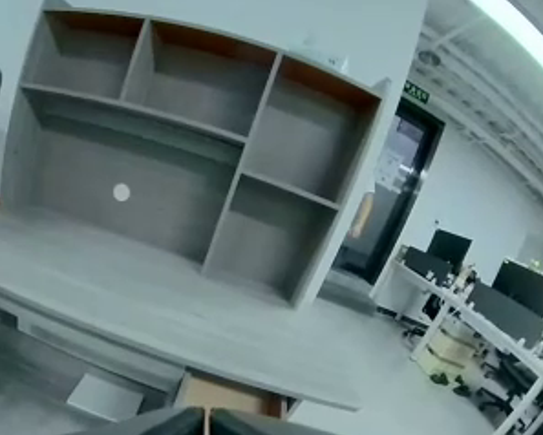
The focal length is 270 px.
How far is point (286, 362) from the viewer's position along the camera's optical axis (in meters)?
0.43

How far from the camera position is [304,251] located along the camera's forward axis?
787mm

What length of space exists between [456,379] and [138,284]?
3204 millimetres

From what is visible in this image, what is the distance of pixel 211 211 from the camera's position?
76.2 cm

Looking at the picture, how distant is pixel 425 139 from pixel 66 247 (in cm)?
393.5

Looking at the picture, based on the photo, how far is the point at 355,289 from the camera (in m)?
3.51

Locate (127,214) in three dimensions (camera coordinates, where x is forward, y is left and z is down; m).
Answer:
(0.732, 0.415, -0.021)

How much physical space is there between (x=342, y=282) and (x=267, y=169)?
308.9 centimetres

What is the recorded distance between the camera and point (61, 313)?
1.002 feet

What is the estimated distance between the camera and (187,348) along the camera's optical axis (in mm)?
362

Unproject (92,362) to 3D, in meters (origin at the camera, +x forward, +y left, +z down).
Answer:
(0.668, 0.563, 0.451)

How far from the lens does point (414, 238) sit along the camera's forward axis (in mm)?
3451

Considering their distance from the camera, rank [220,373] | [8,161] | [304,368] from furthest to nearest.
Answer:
[8,161] → [304,368] → [220,373]

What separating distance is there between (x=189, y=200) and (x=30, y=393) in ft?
3.11

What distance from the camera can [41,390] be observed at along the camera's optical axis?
49.9 cm

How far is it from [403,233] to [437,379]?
5.779 feet

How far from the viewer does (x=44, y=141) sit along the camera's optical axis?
66.4 centimetres

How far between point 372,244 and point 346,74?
10.345 ft

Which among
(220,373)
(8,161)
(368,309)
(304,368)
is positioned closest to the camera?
(220,373)

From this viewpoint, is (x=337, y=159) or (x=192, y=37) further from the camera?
(x=337, y=159)

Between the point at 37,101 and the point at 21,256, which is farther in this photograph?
the point at 37,101

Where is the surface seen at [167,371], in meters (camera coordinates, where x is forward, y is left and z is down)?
(0.386, 0.169, 0.256)

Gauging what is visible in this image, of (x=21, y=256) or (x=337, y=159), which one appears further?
(x=337, y=159)
